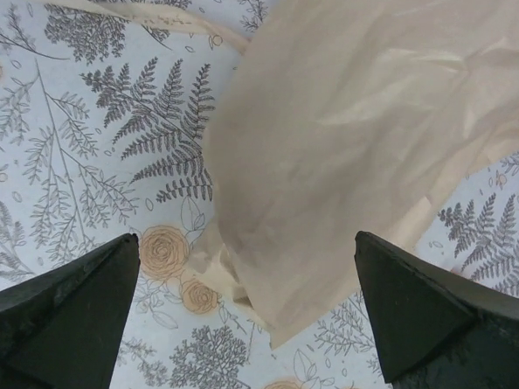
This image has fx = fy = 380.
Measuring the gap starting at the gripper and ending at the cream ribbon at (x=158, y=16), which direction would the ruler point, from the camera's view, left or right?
left

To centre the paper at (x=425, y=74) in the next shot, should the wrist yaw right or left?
right

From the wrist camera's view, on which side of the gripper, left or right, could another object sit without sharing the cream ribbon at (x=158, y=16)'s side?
right

